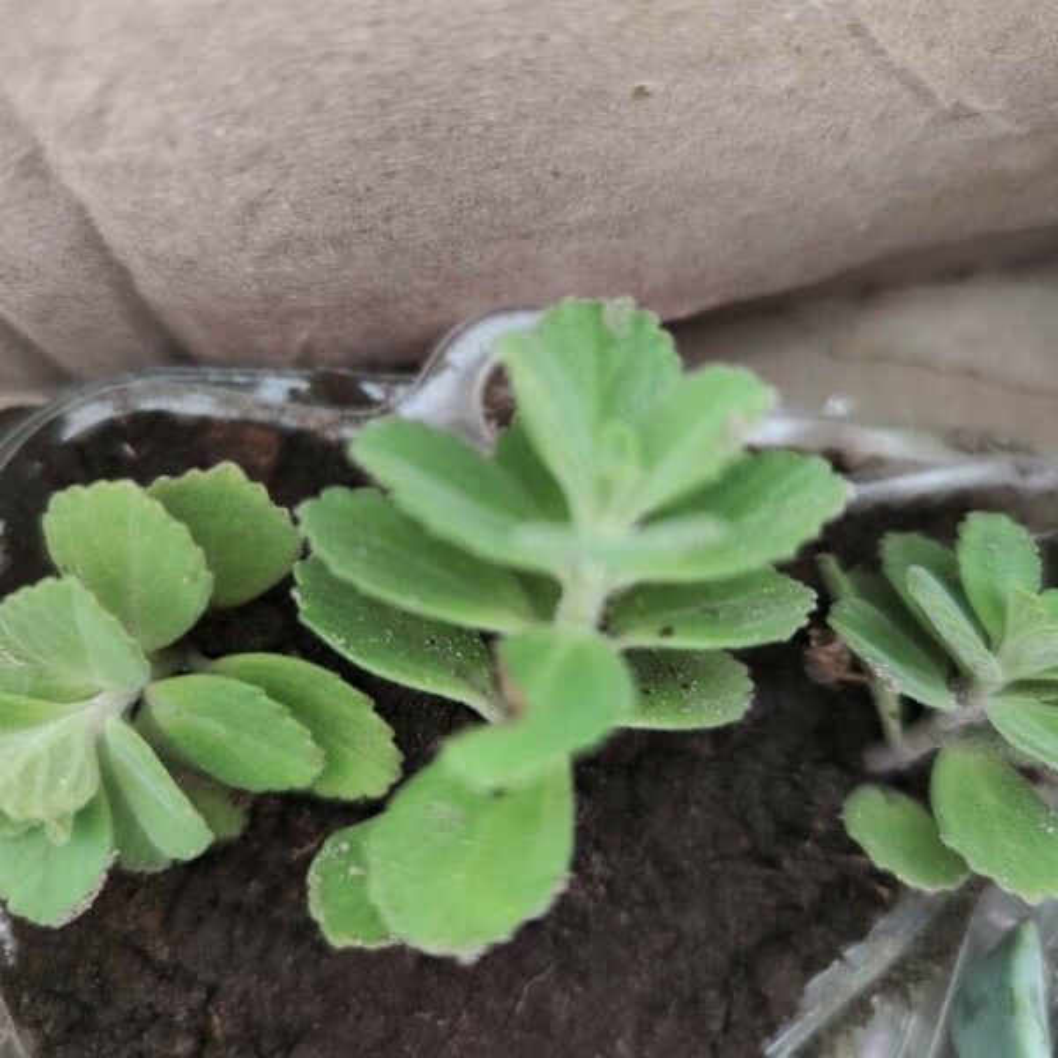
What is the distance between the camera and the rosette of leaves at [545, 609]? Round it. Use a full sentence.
Looking through the camera, the rosette of leaves at [545, 609] is about 30 centimetres away.

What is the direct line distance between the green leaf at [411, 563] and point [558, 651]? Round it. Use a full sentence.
As the crow flies, the green leaf at [411, 563] to point [558, 651] is 4 centimetres.

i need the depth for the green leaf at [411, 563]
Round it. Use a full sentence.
The z-distance from the camera to the green leaf at [411, 563] is 29 centimetres.

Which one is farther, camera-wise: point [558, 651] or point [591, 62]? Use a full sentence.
Looking at point [558, 651] and point [591, 62], the one further back is point [591, 62].

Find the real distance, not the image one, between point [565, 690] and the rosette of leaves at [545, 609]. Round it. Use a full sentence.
The 3D distance between point [565, 690] and the rosette of leaves at [545, 609] comes to 4 centimetres.

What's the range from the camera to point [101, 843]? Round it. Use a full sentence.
Measured from the camera, point [101, 843] is 31 centimetres away.

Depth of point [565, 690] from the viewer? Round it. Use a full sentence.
From the viewpoint of this photo, point [565, 690] is 26 centimetres away.

